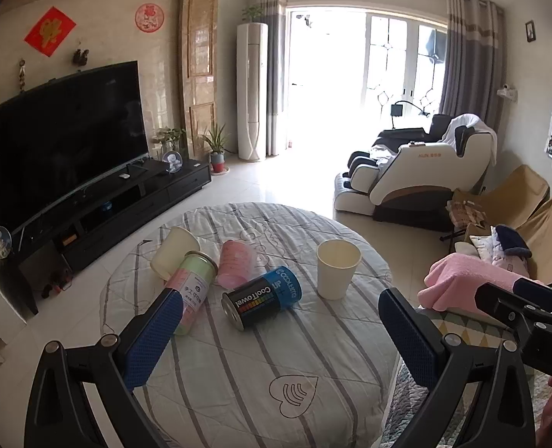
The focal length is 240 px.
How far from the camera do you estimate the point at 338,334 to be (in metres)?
0.331

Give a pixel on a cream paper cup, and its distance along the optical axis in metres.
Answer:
[336,268], 0.335 metres

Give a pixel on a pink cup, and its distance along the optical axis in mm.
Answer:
(235,263), 385 mm

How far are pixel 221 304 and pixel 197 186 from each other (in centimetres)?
196.6

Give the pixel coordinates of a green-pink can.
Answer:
[191, 287]

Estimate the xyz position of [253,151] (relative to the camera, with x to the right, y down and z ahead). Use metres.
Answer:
(-0.277, -0.899, 2.826)

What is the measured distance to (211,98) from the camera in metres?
2.285

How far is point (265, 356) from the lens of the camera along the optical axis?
30.0 centimetres

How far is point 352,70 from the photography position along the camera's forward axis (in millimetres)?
2472

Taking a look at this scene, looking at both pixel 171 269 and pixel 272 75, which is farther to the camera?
pixel 272 75

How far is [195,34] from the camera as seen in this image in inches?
65.94

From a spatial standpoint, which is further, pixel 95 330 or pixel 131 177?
pixel 131 177

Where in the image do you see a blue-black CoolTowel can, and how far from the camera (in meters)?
(263, 302), 0.324 meters

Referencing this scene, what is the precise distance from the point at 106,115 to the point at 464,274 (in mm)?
2219

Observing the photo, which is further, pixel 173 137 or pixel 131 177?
pixel 173 137

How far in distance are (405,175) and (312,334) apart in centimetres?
157.1

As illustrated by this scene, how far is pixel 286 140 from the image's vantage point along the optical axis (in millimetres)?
3190

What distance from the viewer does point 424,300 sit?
2.395ft

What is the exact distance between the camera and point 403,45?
1.803 meters

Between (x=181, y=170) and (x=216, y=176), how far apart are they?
0.517 m

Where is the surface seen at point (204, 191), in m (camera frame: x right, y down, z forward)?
(-0.688, -0.311, 2.197)
